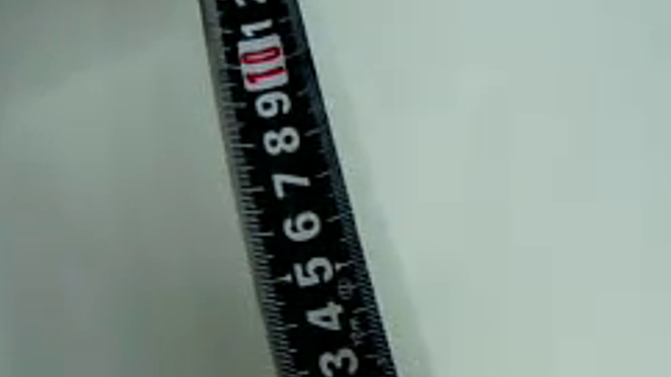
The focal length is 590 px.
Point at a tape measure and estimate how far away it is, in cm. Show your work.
Location: (314, 295)
Edges: (236, 185), (335, 158)
Size in pixels = √((335 − 236)² + (185 − 158)²) = 103 px
True size ≈ 2.2 cm
Distance = focal length × true size ÷ size in pixels = 590 × 2.2 ÷ 103 = 12.6 cm
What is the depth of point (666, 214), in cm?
13.4
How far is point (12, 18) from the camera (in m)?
0.155
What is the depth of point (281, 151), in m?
0.126
